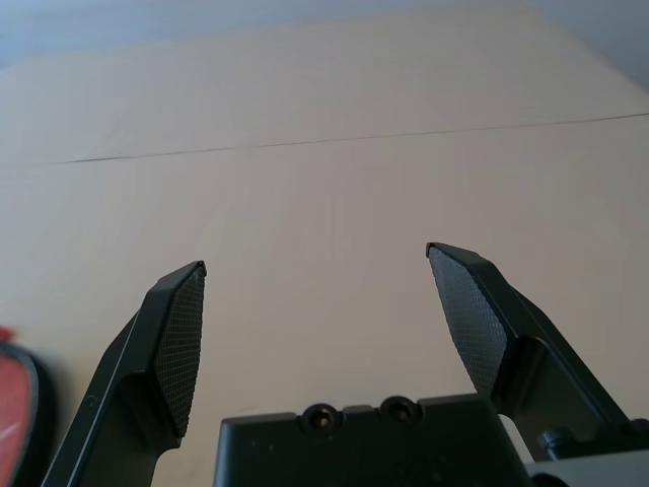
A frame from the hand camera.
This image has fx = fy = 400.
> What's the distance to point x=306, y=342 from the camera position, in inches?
Approximately 10 inches.
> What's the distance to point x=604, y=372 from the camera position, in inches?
9 inches from the camera.
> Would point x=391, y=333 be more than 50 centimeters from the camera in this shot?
nope
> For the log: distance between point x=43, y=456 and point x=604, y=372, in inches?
Around 13 inches.
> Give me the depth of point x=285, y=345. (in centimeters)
Close to 26 centimeters.
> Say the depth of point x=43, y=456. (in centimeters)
Somewhere near 22 centimeters.
